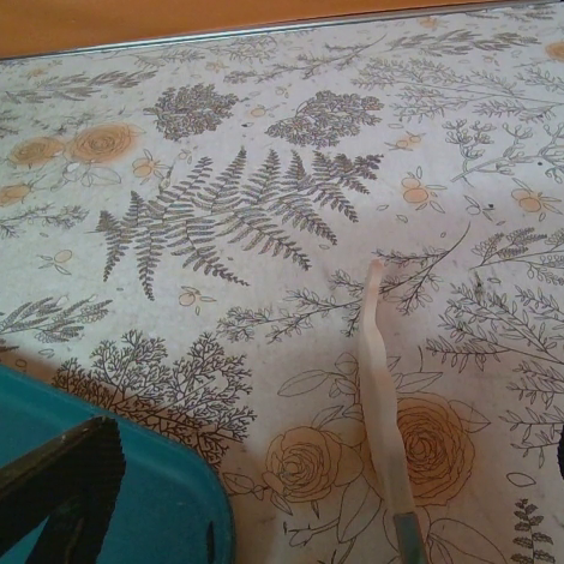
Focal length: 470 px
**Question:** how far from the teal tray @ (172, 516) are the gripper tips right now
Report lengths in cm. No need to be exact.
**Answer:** 9 cm

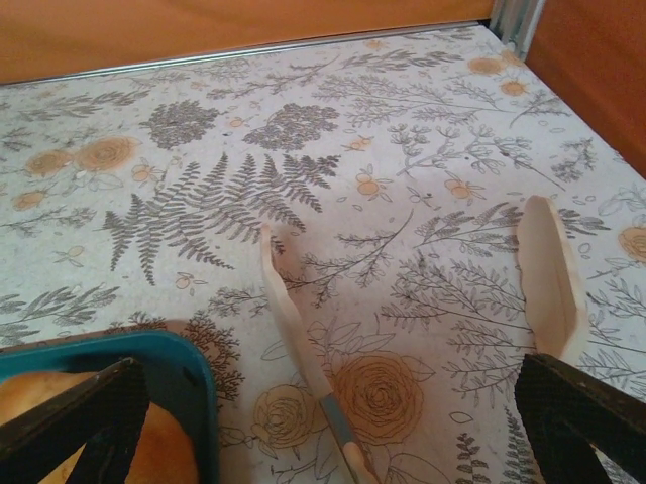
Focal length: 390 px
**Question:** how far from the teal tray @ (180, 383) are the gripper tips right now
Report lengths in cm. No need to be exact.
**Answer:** 11 cm

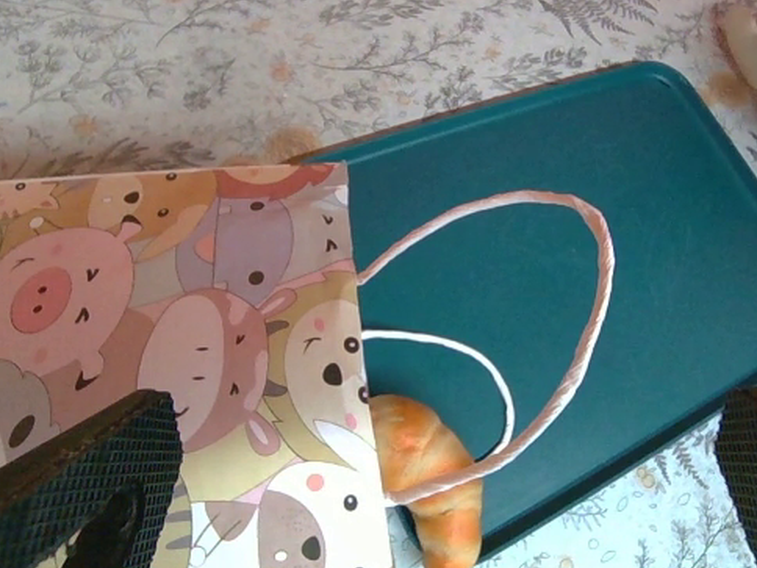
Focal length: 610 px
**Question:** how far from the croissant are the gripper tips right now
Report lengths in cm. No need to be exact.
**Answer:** 23 cm

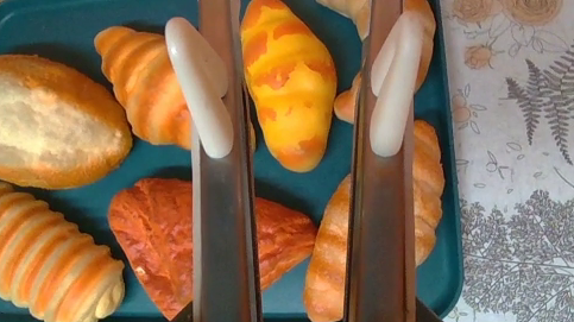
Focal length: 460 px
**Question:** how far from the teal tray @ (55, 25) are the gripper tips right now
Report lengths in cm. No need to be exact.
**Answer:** 39 cm

